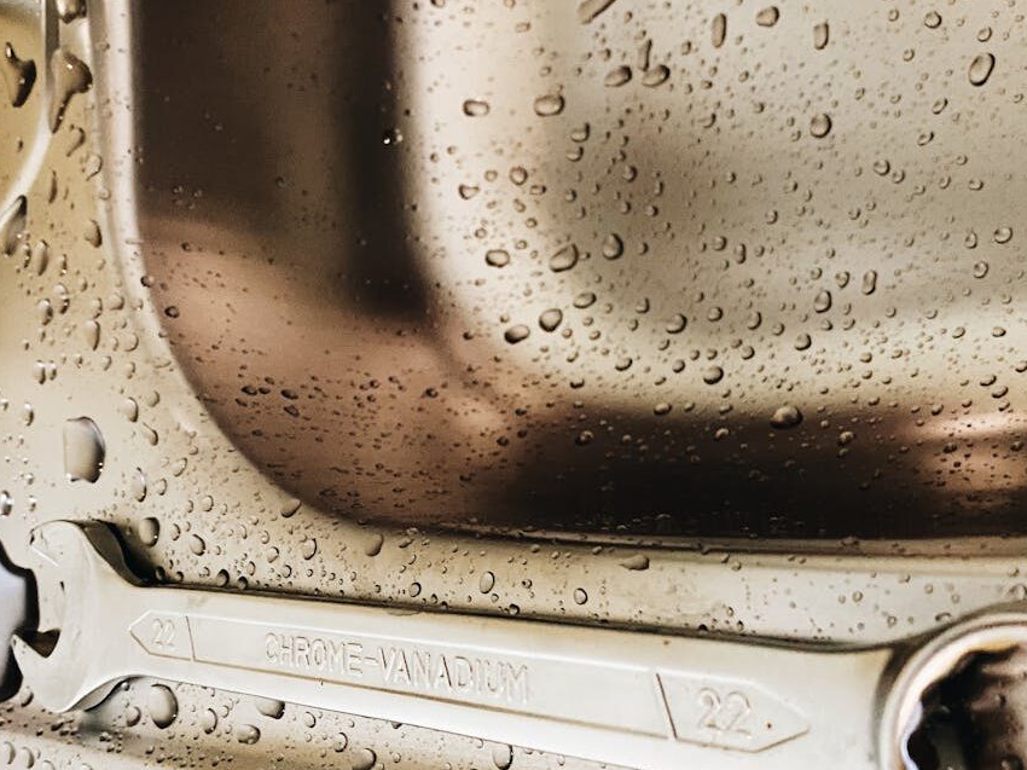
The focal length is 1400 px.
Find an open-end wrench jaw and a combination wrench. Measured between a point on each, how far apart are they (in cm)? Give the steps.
Open-end wrench jaw: at (67, 608), depth ≈ 36.5 cm
Combination wrench: at (625, 701), depth ≈ 27.8 cm
Difference across the image ≈ 13.8 cm
Depth difference = 36.5 - 27.8 = 8.7 cm
Distance = sqrt(difference across the image^2 + depth difference^2) = sqrt(13.8^2 + 8.7^2) = 16.3 cm
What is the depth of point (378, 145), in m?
0.446
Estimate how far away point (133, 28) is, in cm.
35.5
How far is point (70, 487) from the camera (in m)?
0.372
